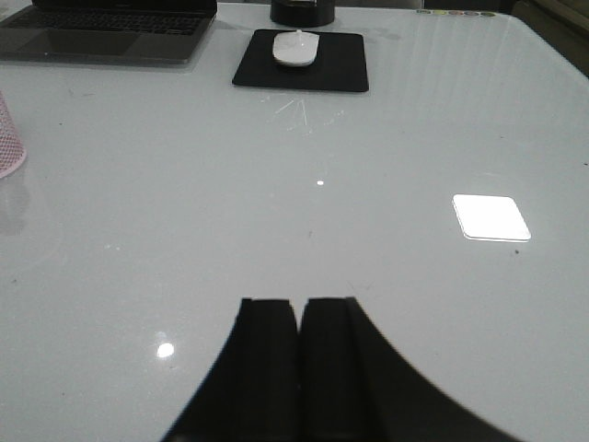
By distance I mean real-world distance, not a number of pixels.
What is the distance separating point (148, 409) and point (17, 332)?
9.9 cm

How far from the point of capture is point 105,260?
317 mm

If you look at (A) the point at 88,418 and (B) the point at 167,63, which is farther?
(B) the point at 167,63

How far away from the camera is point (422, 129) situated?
47.3cm

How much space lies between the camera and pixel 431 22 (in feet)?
2.491

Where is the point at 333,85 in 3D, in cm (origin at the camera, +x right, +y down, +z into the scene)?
(5.1, -15.1, 54.7)

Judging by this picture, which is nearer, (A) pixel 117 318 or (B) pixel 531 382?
(B) pixel 531 382

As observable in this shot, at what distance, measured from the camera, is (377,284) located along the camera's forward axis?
30.6 centimetres

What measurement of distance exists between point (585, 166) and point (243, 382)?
1.484 ft

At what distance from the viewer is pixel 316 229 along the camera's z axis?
347 millimetres

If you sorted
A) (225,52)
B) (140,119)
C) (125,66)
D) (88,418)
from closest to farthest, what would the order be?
(88,418) < (140,119) < (125,66) < (225,52)

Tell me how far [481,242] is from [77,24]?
2.088 ft

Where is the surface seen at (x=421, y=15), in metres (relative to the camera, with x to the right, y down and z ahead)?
(0.224, -0.337, 0.790)

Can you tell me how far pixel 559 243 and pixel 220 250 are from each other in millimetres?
252

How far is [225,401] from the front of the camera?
0.076 m

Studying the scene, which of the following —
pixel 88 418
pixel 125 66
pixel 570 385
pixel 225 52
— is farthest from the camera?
pixel 225 52

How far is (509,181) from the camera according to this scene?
15.85 inches

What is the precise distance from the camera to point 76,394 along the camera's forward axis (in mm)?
241

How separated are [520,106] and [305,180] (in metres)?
0.294

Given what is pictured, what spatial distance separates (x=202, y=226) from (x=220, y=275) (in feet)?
0.179

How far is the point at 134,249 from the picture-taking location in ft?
1.068

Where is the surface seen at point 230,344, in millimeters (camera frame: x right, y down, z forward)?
(-12, 27, 93)
